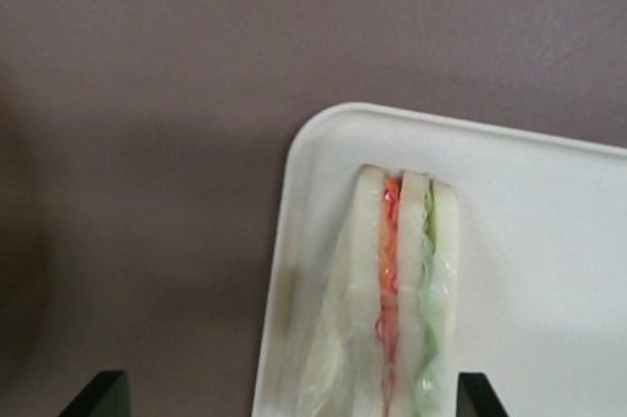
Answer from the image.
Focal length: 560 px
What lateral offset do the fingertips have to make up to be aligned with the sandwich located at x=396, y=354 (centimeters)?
right by 4.0 cm
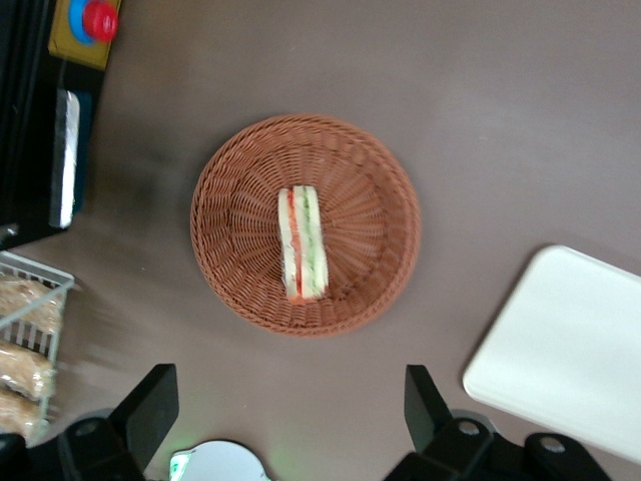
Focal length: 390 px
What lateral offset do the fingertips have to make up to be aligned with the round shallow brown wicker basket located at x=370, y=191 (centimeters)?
right by 7.6 cm
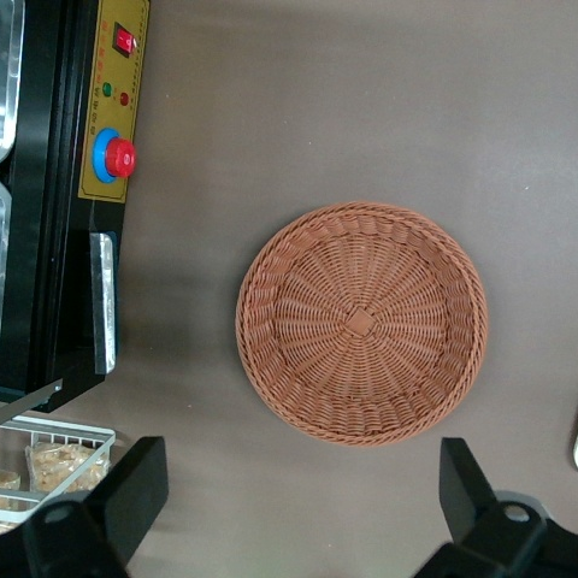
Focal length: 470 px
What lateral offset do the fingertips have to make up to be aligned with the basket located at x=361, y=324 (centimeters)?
right by 4.0 cm
